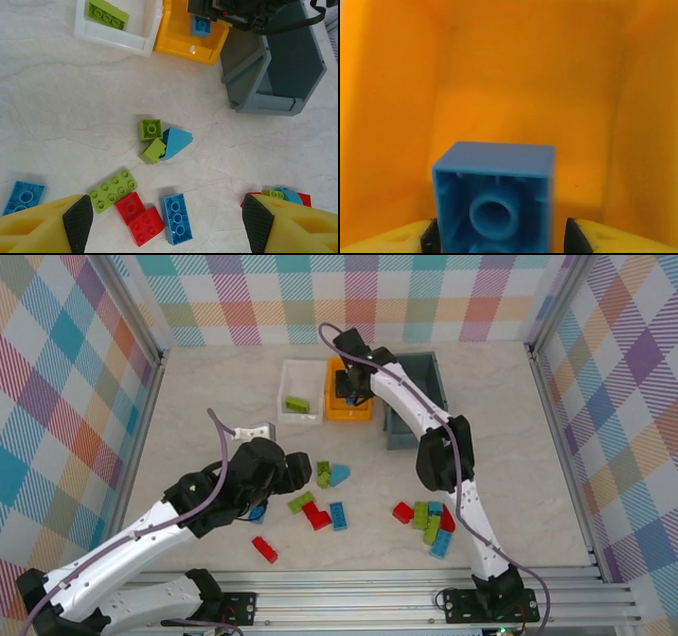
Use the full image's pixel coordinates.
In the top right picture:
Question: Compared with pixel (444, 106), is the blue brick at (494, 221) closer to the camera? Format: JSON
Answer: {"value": true}

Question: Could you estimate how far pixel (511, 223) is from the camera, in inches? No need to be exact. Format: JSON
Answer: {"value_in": 3}

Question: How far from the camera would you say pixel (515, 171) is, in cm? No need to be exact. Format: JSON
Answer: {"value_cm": 8}

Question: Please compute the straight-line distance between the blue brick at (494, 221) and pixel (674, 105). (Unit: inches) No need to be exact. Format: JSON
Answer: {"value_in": 3}

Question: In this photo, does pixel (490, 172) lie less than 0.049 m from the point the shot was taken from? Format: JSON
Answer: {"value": false}

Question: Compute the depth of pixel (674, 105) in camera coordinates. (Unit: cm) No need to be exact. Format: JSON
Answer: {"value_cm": 10}

